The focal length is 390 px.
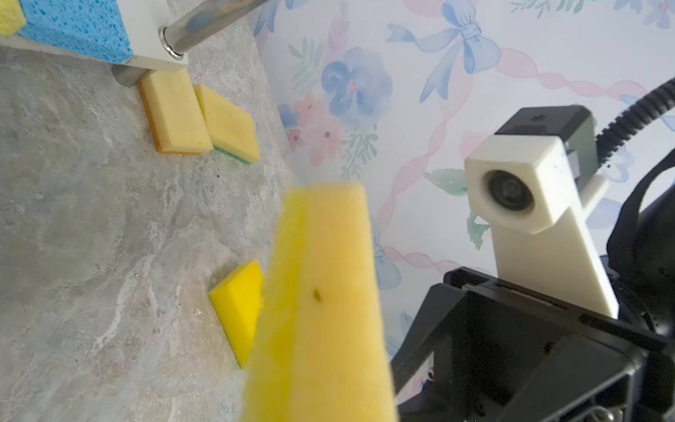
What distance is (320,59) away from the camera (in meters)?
0.78

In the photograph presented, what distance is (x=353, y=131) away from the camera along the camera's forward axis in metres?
0.77

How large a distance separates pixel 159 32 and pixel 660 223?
38.3cm

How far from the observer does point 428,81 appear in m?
0.72

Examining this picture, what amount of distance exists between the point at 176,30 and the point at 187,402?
306 millimetres

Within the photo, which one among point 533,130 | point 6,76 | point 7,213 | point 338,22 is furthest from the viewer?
point 338,22

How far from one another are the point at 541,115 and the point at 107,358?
30.3 centimetres

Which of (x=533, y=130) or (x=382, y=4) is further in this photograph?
(x=382, y=4)

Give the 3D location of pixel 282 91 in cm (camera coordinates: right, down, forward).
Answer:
(-12.2, -24.0, 80.8)

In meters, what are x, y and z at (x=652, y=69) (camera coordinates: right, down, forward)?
(0.478, -0.205, 0.618)

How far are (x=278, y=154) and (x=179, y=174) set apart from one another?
0.28m

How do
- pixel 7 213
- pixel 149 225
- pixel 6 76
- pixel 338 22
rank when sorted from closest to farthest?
pixel 7 213
pixel 6 76
pixel 149 225
pixel 338 22

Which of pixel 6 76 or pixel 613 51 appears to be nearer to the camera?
pixel 6 76

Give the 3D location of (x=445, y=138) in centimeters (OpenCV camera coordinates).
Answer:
(19.4, -12.6, 71.8)

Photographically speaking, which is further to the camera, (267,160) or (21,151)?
(267,160)

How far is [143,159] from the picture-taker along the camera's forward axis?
1.188ft

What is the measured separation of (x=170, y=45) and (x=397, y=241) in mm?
535

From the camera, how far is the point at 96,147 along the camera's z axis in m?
0.32

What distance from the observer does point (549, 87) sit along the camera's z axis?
662 millimetres

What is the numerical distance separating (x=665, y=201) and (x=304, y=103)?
2.185 ft

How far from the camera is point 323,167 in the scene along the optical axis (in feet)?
2.60

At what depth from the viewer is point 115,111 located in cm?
34.6

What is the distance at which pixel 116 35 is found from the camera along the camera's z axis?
0.847 ft
